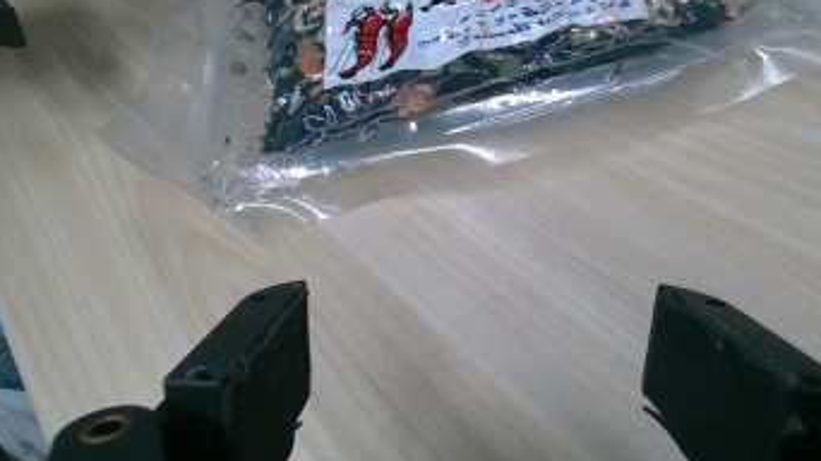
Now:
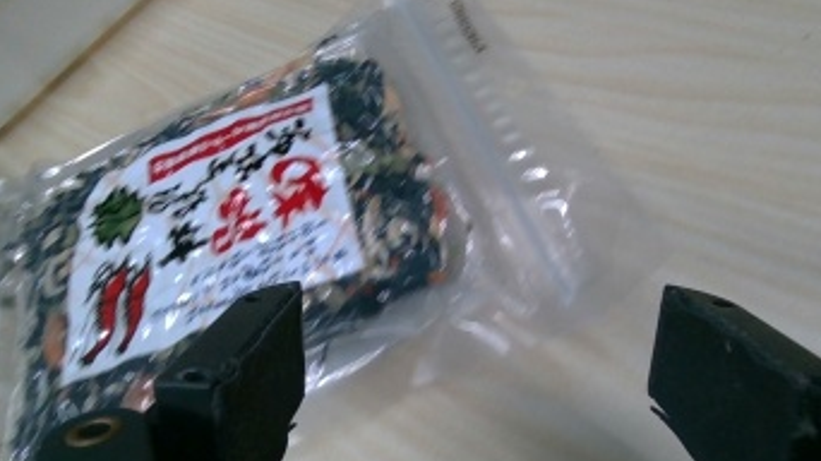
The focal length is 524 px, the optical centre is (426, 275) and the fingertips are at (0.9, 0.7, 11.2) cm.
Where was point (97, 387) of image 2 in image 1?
[359, 94]
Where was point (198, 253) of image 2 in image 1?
[465, 1]
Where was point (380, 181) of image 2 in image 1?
out of view
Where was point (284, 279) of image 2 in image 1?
[567, 19]
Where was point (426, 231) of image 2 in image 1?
out of view
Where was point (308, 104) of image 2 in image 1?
out of view
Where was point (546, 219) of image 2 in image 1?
out of view
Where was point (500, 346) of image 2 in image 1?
[818, 60]
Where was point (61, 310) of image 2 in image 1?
[315, 40]
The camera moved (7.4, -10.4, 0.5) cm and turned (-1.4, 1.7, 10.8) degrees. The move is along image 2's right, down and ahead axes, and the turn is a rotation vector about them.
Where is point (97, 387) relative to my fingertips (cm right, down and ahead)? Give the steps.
Match in image 1: (359, 94)
Lens distortion: small
With the camera's turn undone = (359, 94) rotated by (1.4, -1.7, -10.8) degrees = (308, 96)
Shift in y = 96 − 387 = -291 px
Pixels from centre = 96 − 275 = -179 px
Depth = (focal length × move down − pixels from centre × move ahead) ÷ shift = (524 × (-10.4) − (-179) × 0.5) ÷ (-291) = (-5449.6 − (-89.5)) ÷ (-291) = -5360.1 ÷ (-291) = 18.4 cm
Right of the camera ≈ -11.7 cm
Down from the camera ≈ 4.0 cm
From the fingertips = (right, down, depth) − fingertips = (-11.7, 4.0, 18.4) − (0.9, 0.7, 11.2) = (-12.6, 3.3, 7.2) cm
Would closing now pinch that exact spot? no
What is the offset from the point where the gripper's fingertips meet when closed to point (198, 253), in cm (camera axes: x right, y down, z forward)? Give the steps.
Match in image 1: (465, 1)
Lens distortion: small
With the camera's turn undone = (465, 1) rotated by (1.4, -1.7, -10.8) degrees = (396, -16)
Shift in y = -16 − 253 = -269 px
Pixels from centre = -16 − 275 = -291 px
Depth = (focal length × move down − pixels from centre × move ahead) ÷ shift = (524 × (-10.4) − (-291) × 0.5) ÷ (-269) = (-5449.6 − (-145.5)) ÷ (-269) = -5304.1 ÷ (-269) = 19.7 cm
Right of the camera = (x − centre x) × depth ÷ focal length = (198 − 426) × 19.7 ÷ 524 = -8.6 cm
Down from the camera = (y − centre y) × depth ÷ focal length = (253 − 275) × 19.7 ÷ 524 = -0.8 cm
From the fingertips = (right, down, depth) − fingertips = (-8.6, -0.8, 19.7) − (0.9, 0.7, 11.2) = (-9.5, -1.5, 8.5) cm
Would closing now pinch that exact spot? no
